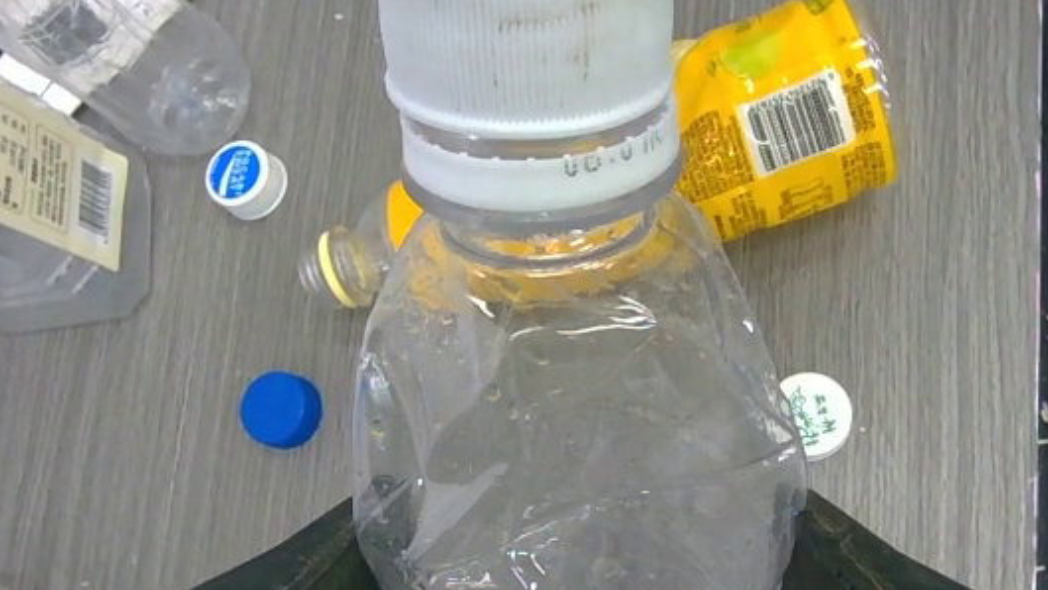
If the image were flipped so that left becomes right, which side of the yellow bottle at [779, 86] would the plain blue cap at [284, 398] be on, right or left?
right

If the plain blue cap at [284, 398] tows the yellow bottle at [779, 86] behind it, which way is the pair heading in the image, right or left?
left

